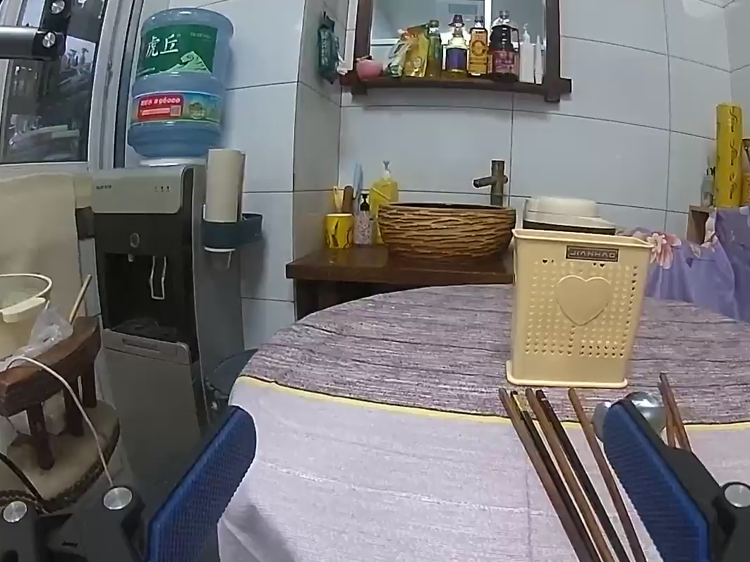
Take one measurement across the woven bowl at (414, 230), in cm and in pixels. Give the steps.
Physical size ≈ 13.5 cm
Opposite edges: (445, 258), (446, 204)
Apparent size = √((446 − 445)² + (258 − 204)²) = 54 px
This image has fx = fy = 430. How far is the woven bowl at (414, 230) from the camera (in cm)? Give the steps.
Distance from the camera = focal length × physical size ÷ apparent size = 430 × 13.5 ÷ 54 = 107.5 cm
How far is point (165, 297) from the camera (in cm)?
89.7
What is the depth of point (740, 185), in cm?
114.7
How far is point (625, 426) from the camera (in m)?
0.09
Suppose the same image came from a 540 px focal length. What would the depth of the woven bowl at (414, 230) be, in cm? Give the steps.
Distance from the camera = focal length × physical size ÷ apparent size = 540 × 13.5 ÷ 54 = 135.0 cm
